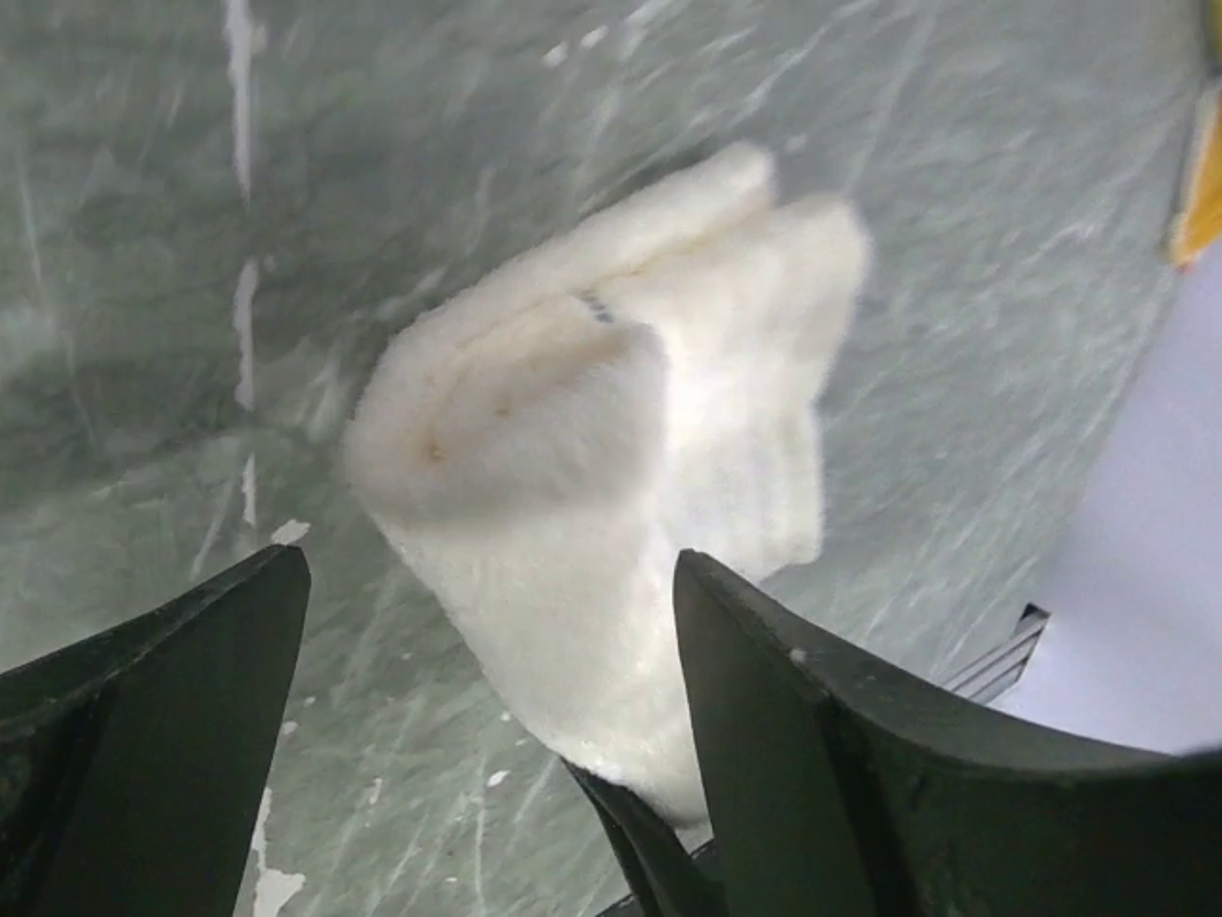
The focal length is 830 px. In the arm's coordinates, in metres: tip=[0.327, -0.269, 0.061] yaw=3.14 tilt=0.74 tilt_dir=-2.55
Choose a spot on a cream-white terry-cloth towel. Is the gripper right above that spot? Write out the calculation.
Cream-white terry-cloth towel: pixel (554, 505)
Where the gripper would land: (380, 472)
Error right in the image ≈ 0.026 m
Error up in the image ≈ -0.004 m
Image right, in the arm's axes = (cos(yaw), sin(yaw)) = (cos(3.14), sin(3.14)) = (-1.000, 0.002)
Image up, in the arm's axes = (-sin(yaw), cos(yaw)) = (-0.002, -1.000)
Move = error right × image right + error up × image up = 0.026 × (-1.000, 0.002) + (-0.004) × (-0.002, -1.000) = (-0.026, 0.004) m
Goal = tip + move = (0.327, -0.269) + (-0.026, 0.004) = (0.301, -0.265) m
Distance to move = √((-0.026)² + 0.004²) = 0.026 m
Lined up (within 0.02 m)? 0.026 ≥ 0.02, so no
